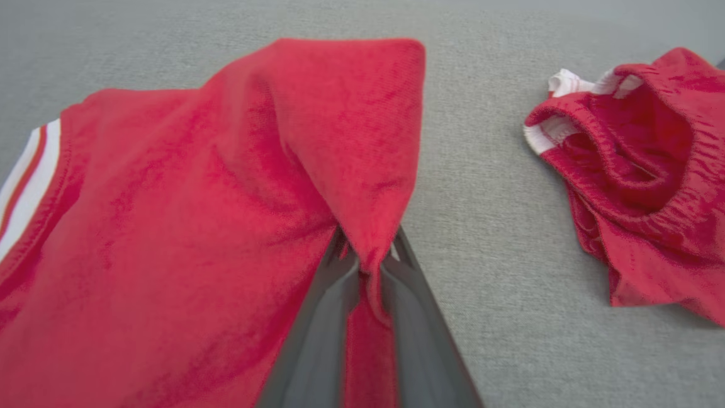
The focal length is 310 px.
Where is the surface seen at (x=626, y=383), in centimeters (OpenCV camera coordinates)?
(12.5, 8.5, 14.7)

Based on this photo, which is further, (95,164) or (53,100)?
(53,100)

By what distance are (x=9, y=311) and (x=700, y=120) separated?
0.318m

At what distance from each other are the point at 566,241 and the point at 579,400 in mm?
77

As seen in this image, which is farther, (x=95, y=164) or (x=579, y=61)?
(x=579, y=61)

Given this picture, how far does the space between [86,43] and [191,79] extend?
0.342ft

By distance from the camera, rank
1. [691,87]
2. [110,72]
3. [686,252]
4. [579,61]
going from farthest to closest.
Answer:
[579,61], [110,72], [691,87], [686,252]

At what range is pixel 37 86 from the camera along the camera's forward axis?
0.202m

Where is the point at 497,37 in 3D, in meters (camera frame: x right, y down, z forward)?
(0.117, -0.144, 0.264)

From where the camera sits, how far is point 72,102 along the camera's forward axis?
196mm

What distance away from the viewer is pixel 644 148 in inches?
7.00

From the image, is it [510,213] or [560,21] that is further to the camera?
[560,21]

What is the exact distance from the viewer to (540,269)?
16.6cm

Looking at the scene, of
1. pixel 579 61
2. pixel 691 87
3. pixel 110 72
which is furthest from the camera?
pixel 579 61

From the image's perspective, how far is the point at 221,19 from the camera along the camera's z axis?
24.7 cm

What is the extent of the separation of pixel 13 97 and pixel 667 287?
40.7 centimetres

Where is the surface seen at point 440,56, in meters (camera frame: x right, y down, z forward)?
(0.061, -0.116, 0.241)

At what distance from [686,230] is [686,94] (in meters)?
0.076

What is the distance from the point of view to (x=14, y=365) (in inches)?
4.40

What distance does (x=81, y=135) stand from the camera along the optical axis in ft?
0.523

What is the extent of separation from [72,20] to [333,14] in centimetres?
22.2

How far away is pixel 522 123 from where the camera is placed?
0.694 feet

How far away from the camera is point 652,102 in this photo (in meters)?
0.184
